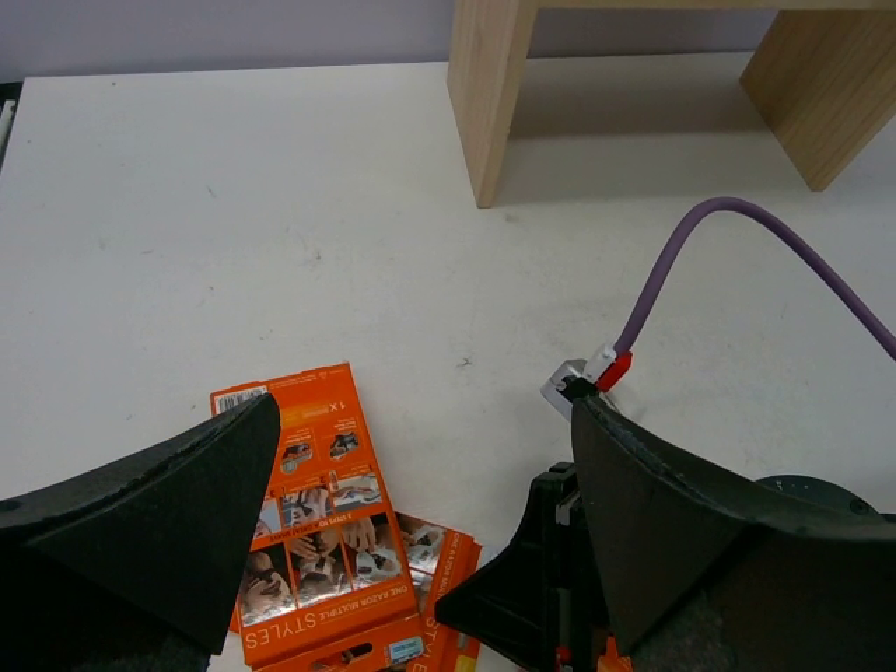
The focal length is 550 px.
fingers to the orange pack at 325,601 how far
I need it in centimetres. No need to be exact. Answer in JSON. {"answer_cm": 22}
